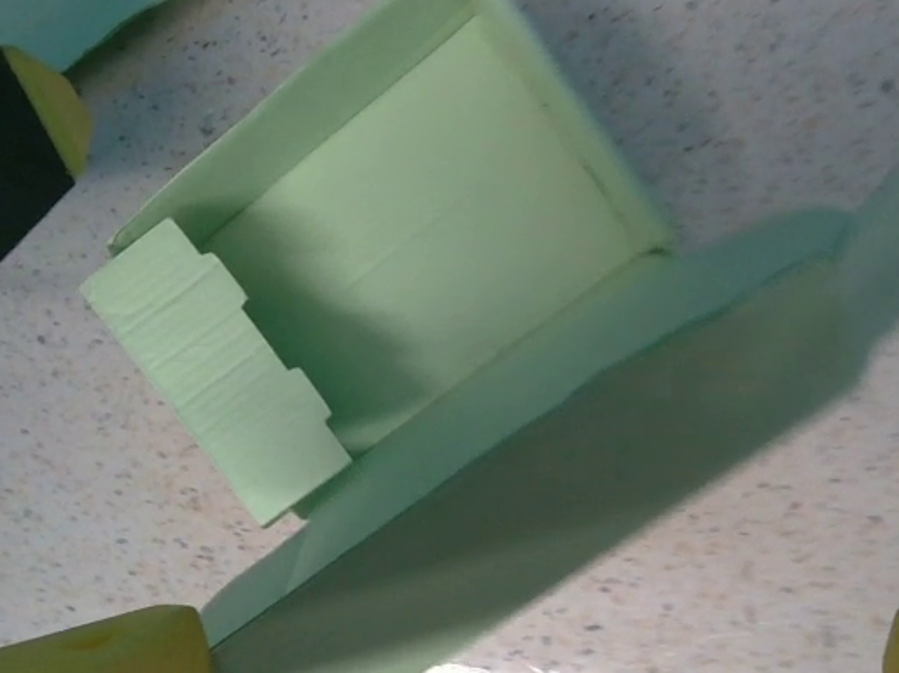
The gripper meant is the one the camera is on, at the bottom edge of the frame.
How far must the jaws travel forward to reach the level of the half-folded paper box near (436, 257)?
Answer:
The half-folded paper box near (436, 257): 18.2 centimetres.
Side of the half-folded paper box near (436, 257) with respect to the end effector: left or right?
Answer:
Left, no doubt.
